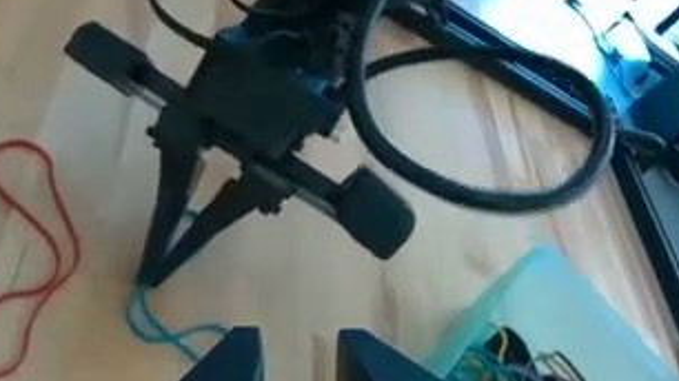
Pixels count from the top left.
<question>The surface at 245,109 — depth?</question>
<answer>Around 12.1 in</answer>
<question>The surface at 49,375 from the surface at 338,255, distance?</question>
<answer>Around 8.4 in</answer>
<question>Depth-wise, which is further back, the surface at 96,282 or the surface at 595,21?</question>
<answer>The surface at 595,21</answer>
<question>Determine whether the surface at 491,87 or the surface at 409,193 is closer to the camera.</question>
<answer>The surface at 409,193</answer>
<question>Does the surface at 338,255 appear closer to the camera than the surface at 49,375 in this picture?</question>
<answer>Nope</answer>
<question>Estimate the distance that separates the surface at 409,193 and the surface at 491,87.</question>
<answer>Around 10.4 in</answer>
